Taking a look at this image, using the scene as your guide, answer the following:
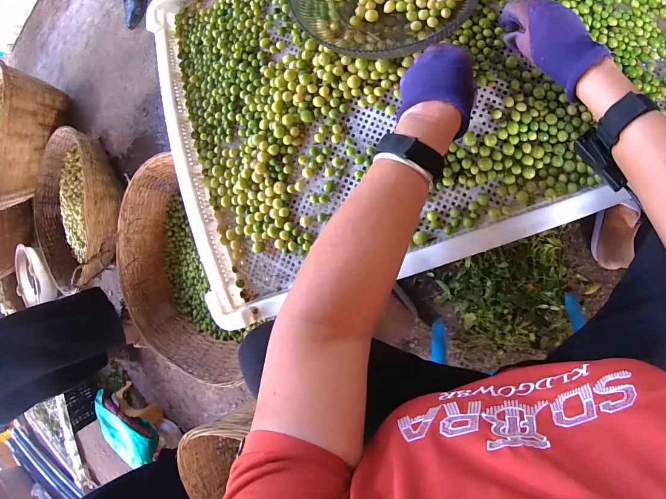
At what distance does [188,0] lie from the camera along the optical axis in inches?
21.06

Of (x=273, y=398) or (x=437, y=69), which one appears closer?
(x=273, y=398)

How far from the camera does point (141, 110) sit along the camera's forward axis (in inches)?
41.98

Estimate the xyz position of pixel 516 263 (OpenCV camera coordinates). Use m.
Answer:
(0.362, 0.031, 0.676)

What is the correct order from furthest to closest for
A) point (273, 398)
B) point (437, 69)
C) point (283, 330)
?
point (437, 69) > point (283, 330) > point (273, 398)

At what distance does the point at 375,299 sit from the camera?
312mm

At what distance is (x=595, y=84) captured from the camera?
0.242 meters

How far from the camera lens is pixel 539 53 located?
0.281 metres

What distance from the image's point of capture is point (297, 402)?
9.47 inches

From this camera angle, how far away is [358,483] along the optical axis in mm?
207

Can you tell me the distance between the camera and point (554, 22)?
25.5cm

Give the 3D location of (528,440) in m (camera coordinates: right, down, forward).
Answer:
(0.116, 0.125, 0.189)

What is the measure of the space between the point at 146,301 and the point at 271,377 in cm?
82.8

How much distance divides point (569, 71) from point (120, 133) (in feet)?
4.208

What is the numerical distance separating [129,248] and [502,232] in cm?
91.0

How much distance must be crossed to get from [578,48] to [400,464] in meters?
0.377

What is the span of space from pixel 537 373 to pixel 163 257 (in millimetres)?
1016

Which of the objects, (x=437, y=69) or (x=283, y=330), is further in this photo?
(x=437, y=69)

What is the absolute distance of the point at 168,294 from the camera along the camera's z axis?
1004 millimetres

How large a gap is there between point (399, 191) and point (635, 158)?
21.4 centimetres

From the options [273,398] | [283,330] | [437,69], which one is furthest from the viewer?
[437,69]

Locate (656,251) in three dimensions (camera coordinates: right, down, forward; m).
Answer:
(0.308, 0.008, 0.258)
